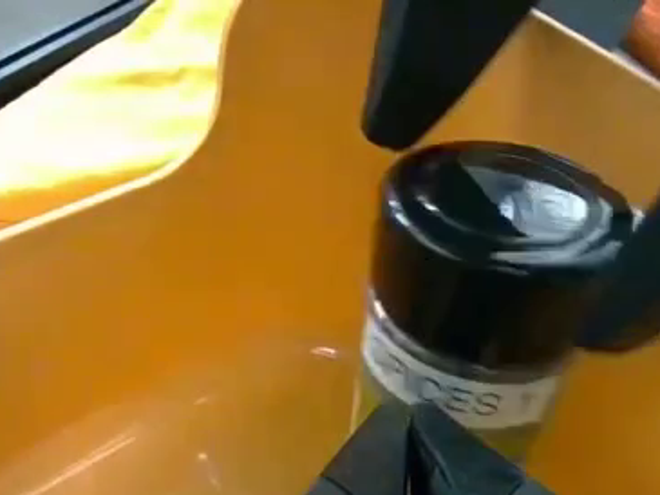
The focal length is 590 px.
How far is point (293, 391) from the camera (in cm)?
19.6
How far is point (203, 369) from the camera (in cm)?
19.3
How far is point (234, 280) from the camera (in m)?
0.183
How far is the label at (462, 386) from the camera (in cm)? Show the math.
Physical size: about 3.7 cm
Edges: (362, 355), (543, 412)
Size in pixels = sqrt((543 - 362)^2 + (412 - 355)^2) = 190 px
Distance = focal length * physical size / size in pixels = 590 * 3.7 / 190 = 11.5 cm
